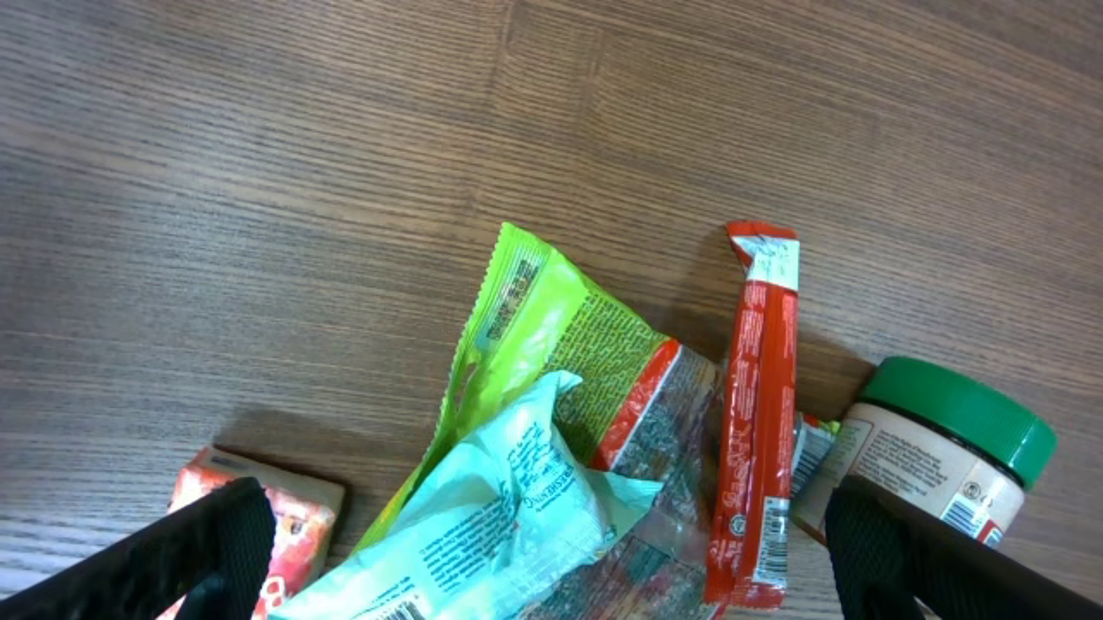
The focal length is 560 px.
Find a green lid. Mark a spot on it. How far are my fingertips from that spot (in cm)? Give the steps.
Where the fingertips would meet: at (547, 509), depth ~ 9.5 cm
Green lid: at (921, 388), depth ~ 21.9 cm
Forward = object depth - fingertip depth = 21.9 - 9.5 = 12.4 cm
Right of the fingertips ~ 14.6 cm
Down from the fingertips ~ -0.3 cm
Straight-line distance = sqrt(forward**2 + right**2 + down**2) = sqrt(12.4**2 + 14.6**2 + (-0.3)**2) = 19.2 cm
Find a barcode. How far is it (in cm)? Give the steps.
Position in the image: (771, 567)
Edge pixels: (768, 583), (782, 500)
Apparent span = sqrt((782 - 768)**2 + (583 - 500)**2) = 84 px
Physical span ~ 3.1 cm
Distance from the camera = focal length * physical span / apparent span = 560 * 3.1 / 84 = 20.7 cm
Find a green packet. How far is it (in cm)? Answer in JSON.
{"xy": [548, 324], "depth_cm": 21.2}
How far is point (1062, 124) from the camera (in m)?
0.28
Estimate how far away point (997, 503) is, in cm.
20.2
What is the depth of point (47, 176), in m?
0.19
